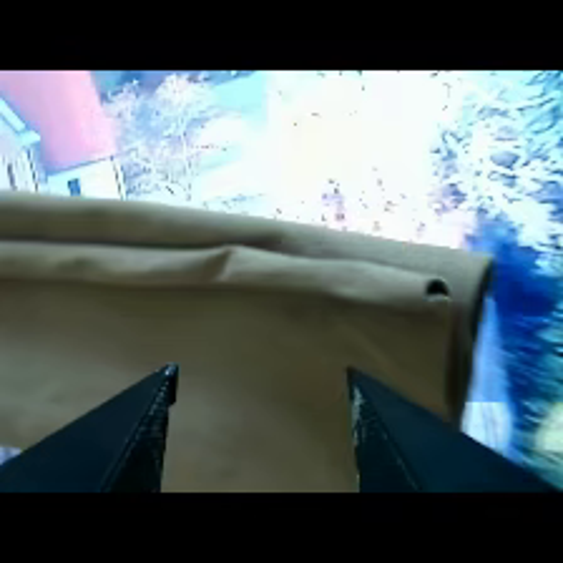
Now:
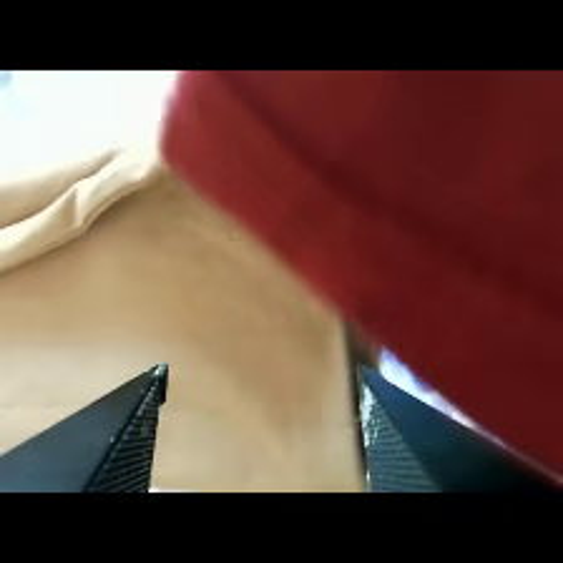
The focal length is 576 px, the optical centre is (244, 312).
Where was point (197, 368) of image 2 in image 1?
[275, 424]
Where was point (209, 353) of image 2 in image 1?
[294, 416]
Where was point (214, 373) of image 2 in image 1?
[291, 433]
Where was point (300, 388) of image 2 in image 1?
hidden
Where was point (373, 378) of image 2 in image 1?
on the gripper
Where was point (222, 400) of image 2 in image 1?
[289, 458]
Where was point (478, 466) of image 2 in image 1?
on the gripper
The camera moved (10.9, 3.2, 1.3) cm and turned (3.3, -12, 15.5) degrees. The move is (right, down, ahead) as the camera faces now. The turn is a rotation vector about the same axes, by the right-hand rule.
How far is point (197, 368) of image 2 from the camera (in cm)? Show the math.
Match in image 1: (275, 424)
Lens distortion: small
With the camera's turn undone = (275, 424) rotated by (-3.3, 12, -15.5) degrees = (435, 434)
Disparity in x = 435 - 197 = 238 px
Pixels from centre = 435 - 244 = 191 px
Depth = (focal length * move right - pixels from centre * move ahead) / disparity = (576 * 10.9 - 191 * 1.3) / 238 = (6278.4 - 248.3) / 238 = 6030.1 / 238 = 25.3 cm
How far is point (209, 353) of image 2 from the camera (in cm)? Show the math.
Match in image 1: (294, 416)
Lens distortion: small
With the camera's turn undone = (294, 416) rotated by (-3.3, 12, -15.5) degrees = (452, 421)
Disparity in x = 452 - 209 = 243 px
Pixels from centre = 452 - 244 = 208 px
Depth = (focal length * move right - pixels from centre * move ahead) / disparity = (576 * 10.9 - 208 * 1.3) / 243 = (6278.4 - 270.4) / 243 = 6008 / 243 = 24.7 cm
